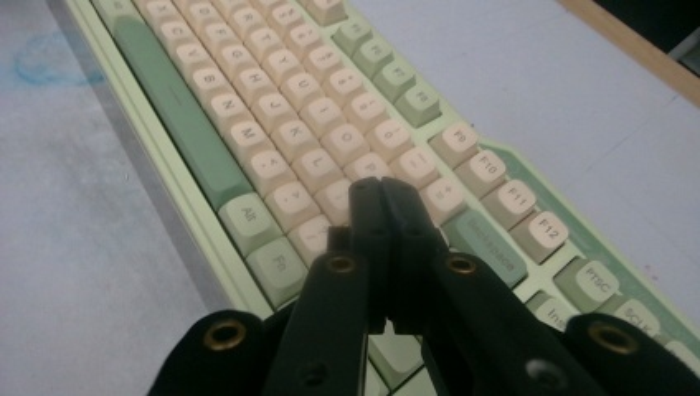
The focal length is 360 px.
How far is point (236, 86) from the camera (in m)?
0.177
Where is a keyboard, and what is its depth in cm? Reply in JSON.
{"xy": [281, 108], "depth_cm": 16.9}
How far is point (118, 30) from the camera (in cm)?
17.9
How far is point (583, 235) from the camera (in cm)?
16.4
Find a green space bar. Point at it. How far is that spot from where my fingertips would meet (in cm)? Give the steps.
Where the fingertips would meet: pixel (377, 218), depth ~ 11.2 cm
Green space bar: pixel (217, 172), depth ~ 14.8 cm
Forward = object depth - fingertip depth = 14.8 - 11.2 = 3.6 cm
Right of the fingertips ~ -6.3 cm
Down from the fingertips ~ -1.7 cm
Total distance = sqrt(forward**2 + right**2 + down**2) = sqrt(3.6**2 + (-6.3)**2 + (-1.7)**2) = 7.5 cm
